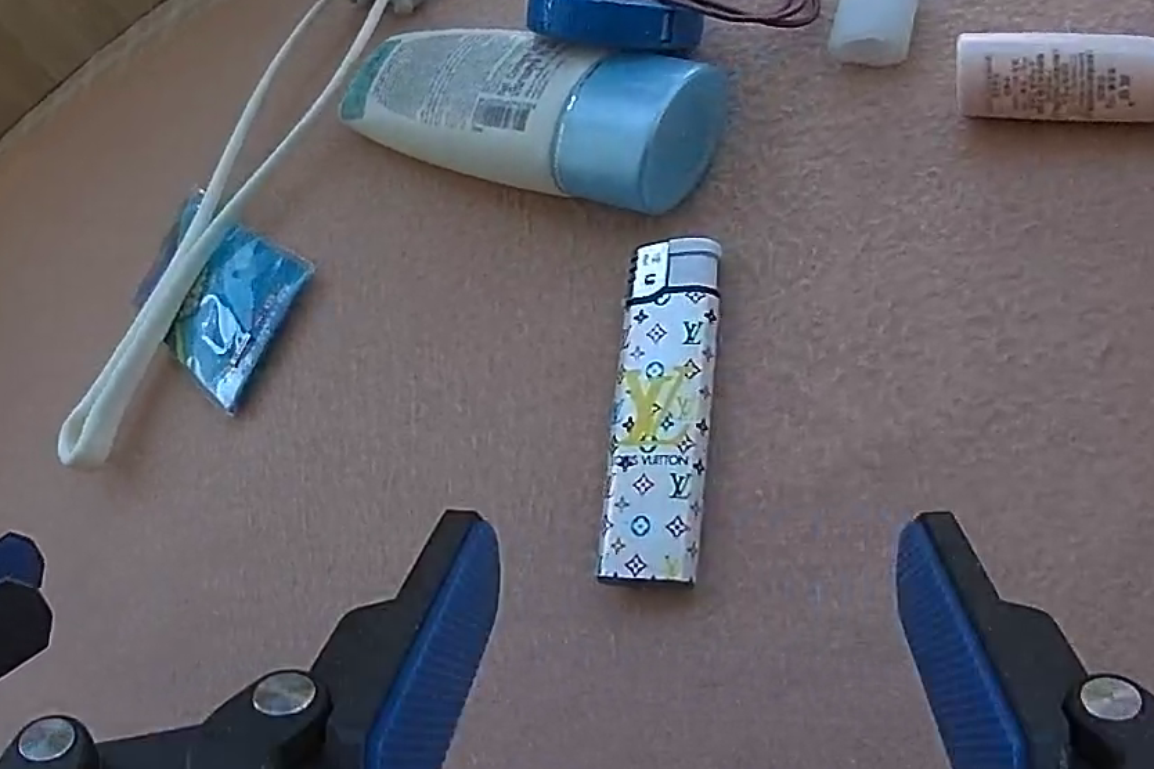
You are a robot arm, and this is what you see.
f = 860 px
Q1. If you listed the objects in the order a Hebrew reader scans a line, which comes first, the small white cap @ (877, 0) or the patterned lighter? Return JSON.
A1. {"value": "the small white cap"}

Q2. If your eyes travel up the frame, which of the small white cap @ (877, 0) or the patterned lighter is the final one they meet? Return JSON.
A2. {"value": "the small white cap"}

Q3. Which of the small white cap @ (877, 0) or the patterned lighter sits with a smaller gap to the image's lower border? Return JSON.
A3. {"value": "the patterned lighter"}

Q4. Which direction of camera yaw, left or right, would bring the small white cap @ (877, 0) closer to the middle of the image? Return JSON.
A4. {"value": "right"}

